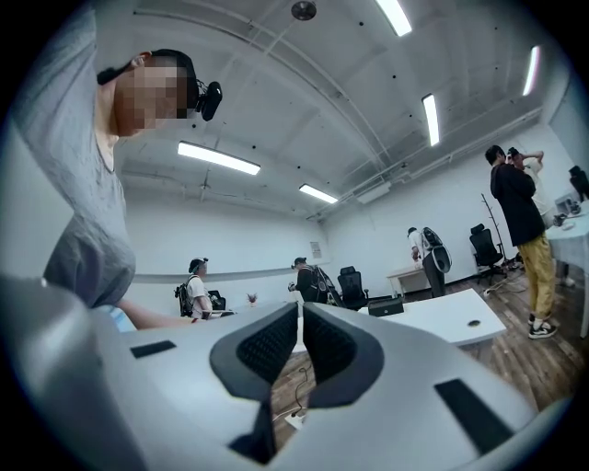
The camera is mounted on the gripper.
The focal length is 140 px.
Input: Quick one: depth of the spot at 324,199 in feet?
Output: ~10.5 ft
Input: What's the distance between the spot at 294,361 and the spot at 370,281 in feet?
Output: ~10.1 ft
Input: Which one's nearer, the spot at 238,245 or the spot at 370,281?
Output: the spot at 238,245
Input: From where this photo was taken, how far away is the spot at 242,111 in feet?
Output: ~5.1 ft
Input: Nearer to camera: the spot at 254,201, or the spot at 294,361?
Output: the spot at 294,361
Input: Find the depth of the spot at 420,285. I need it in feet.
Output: ~8.9 ft
